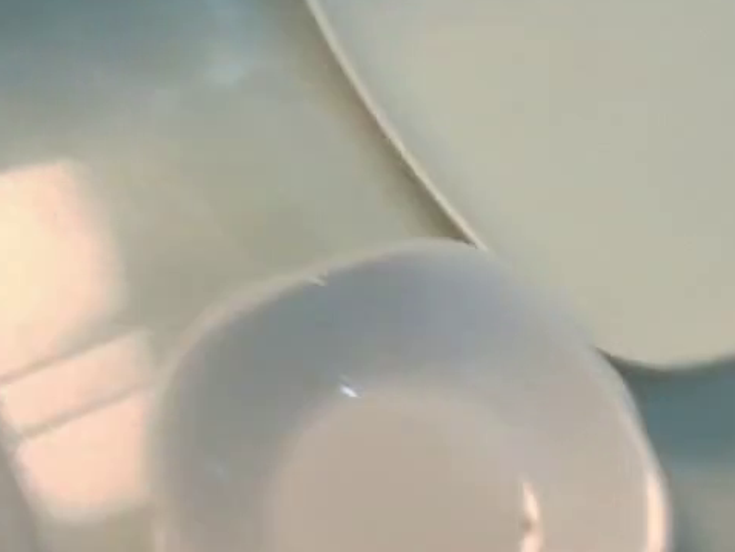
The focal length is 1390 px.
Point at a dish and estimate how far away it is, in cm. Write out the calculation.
Pixel: (403, 468)
Endpoints: (149, 472), (658, 472)
Size in pixels = 658 - 149 = 509 px
True size ≈ 12.9 cm
Depth = focal length × true size / size in pixels = 1390 × 12.9 / 509 = 35.2 cm
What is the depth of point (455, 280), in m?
0.40
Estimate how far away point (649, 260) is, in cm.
43.4
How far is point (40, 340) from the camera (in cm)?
41.0
